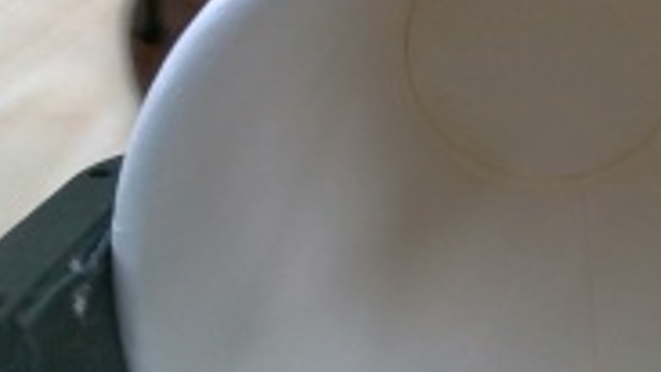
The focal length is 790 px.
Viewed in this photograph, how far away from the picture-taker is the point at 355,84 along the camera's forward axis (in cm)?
11.0

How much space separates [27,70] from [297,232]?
0.177m

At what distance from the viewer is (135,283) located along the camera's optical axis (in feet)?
0.257

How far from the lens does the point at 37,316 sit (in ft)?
0.223

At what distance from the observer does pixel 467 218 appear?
132 mm

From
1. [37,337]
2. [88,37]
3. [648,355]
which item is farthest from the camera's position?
[88,37]

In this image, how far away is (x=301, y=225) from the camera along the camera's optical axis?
102mm

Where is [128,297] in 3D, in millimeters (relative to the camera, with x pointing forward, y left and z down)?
(79, 19, 11)

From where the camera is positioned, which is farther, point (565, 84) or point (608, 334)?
point (565, 84)

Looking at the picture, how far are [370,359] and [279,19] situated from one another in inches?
1.95

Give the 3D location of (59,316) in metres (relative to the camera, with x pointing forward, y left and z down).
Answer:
(0.071, 0.023, 0.011)

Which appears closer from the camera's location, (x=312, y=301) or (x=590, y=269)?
(x=312, y=301)

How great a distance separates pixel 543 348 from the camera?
0.111m

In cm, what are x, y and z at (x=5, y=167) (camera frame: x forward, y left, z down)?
(23.3, 9.0, -0.6)

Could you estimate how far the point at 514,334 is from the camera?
0.114 meters

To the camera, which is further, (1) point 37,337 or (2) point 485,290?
(2) point 485,290

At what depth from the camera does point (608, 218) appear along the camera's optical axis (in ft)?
0.419

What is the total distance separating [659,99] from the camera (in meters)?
0.129

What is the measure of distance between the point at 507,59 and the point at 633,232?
0.123 feet

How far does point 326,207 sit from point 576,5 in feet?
0.182

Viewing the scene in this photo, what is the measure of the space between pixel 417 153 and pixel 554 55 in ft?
0.097

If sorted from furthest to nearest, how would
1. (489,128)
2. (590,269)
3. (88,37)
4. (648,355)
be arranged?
(88,37)
(489,128)
(590,269)
(648,355)

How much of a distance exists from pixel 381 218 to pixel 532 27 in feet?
0.142
